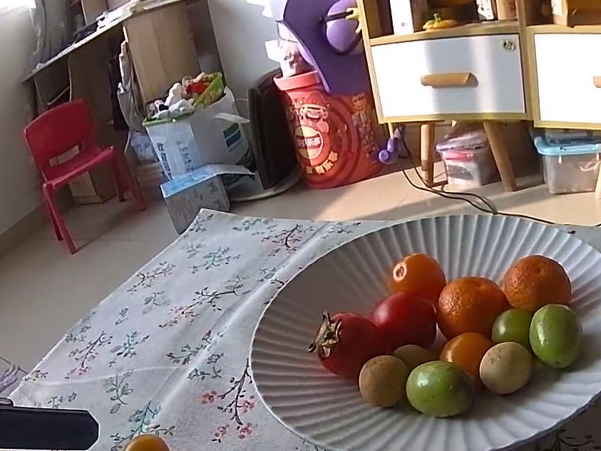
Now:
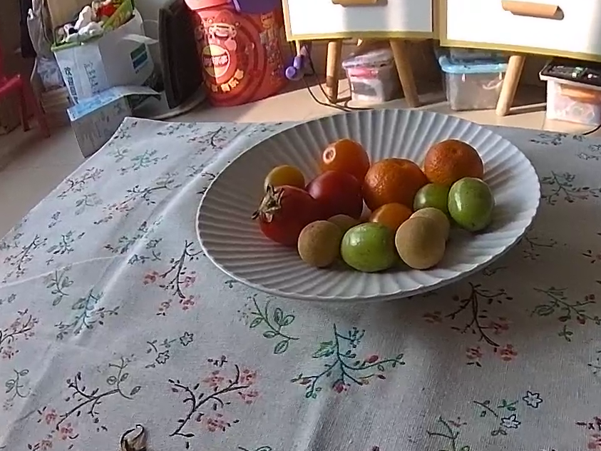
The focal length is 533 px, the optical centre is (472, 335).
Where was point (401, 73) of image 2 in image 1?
[497, 156]
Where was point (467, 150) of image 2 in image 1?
[552, 267]
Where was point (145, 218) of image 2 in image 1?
[209, 327]
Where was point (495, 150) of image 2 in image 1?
[584, 265]
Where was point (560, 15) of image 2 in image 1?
out of view
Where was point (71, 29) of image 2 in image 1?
[162, 105]
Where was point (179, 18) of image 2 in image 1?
[269, 99]
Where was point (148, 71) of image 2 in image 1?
[243, 150]
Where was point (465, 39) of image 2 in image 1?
[559, 119]
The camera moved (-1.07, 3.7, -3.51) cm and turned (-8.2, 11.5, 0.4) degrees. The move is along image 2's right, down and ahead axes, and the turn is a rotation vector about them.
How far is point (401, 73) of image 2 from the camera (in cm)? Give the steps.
Match in image 1: (497, 156)
Lens distortion: too large to triangulate
Depth by eye ≈ 113.9 cm
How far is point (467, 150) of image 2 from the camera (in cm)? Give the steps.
Match in image 1: (552, 267)
Lens distortion: too large to triangulate
Depth by eye ≈ 31.1 cm
